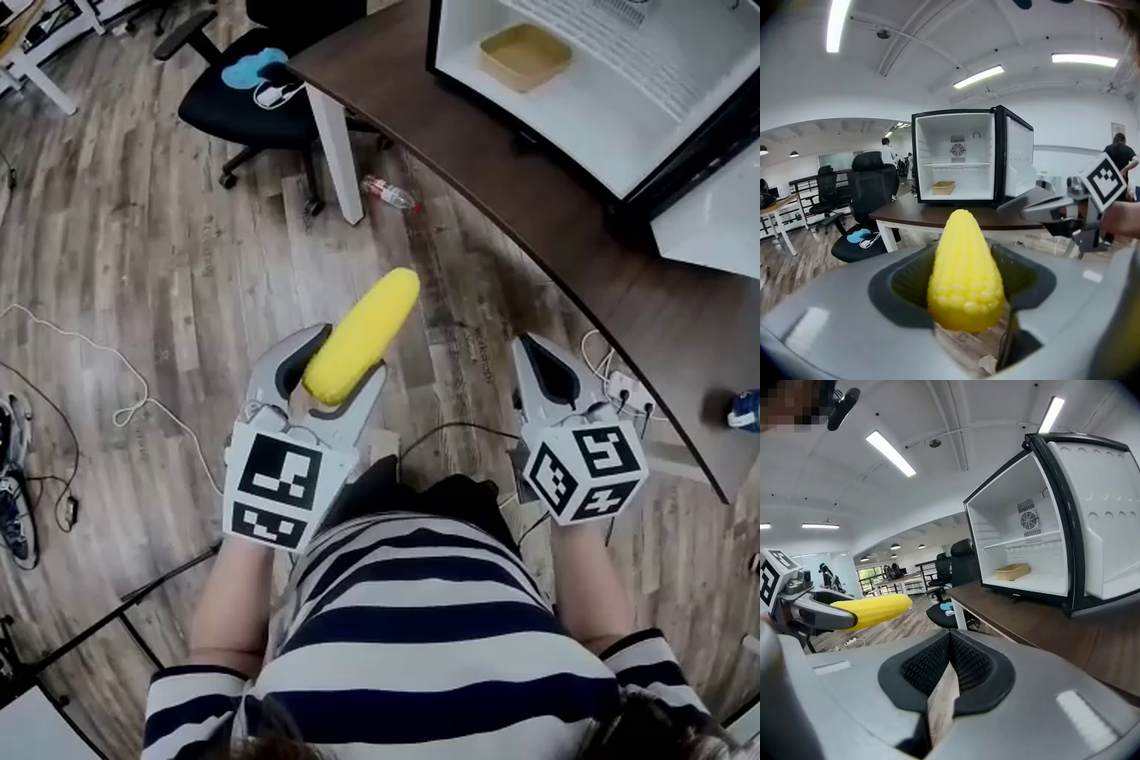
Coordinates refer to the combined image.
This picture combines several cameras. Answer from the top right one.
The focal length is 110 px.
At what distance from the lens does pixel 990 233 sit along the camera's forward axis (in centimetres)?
42.7

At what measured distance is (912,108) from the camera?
294.3cm

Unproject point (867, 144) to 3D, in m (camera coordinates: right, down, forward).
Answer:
(-3.261, -1.776, 3.752)

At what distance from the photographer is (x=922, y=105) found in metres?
3.081

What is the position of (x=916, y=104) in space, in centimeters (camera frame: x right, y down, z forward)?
(-110.1, -266.9, 294.4)

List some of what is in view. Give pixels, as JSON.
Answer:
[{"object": "corn", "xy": [965, 275]}]

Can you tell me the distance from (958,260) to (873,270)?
0.220 ft

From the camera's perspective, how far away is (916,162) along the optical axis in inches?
22.36

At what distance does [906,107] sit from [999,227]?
3881 mm

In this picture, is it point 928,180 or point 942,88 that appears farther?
point 942,88

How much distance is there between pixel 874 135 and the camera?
3.825 meters

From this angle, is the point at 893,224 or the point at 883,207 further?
the point at 883,207

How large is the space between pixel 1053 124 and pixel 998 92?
1.883 meters

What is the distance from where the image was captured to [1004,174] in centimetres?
48.3

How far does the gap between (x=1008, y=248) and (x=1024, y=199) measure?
26.68 inches

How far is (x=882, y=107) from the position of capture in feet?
8.023

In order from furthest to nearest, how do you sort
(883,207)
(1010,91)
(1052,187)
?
(1010,91) > (1052,187) > (883,207)

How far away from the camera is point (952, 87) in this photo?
105.20 inches
